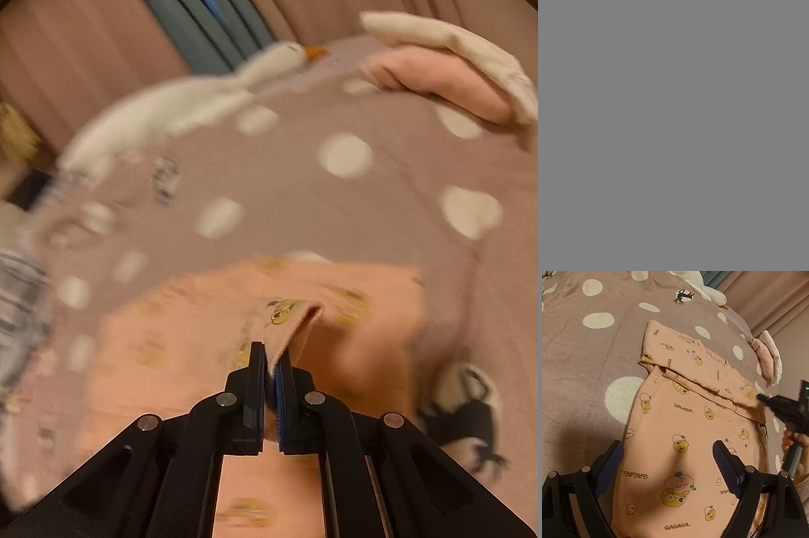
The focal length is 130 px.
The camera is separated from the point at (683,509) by 12 centimeters.
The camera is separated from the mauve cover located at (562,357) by 12 centimeters.
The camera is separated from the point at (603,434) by 12 centimeters.
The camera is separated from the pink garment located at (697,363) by 27 centimeters.
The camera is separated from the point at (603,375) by 15 centimeters.
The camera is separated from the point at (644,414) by 15 centimeters.
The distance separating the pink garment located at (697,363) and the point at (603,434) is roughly 23 centimeters.
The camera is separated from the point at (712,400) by 25 centimeters.
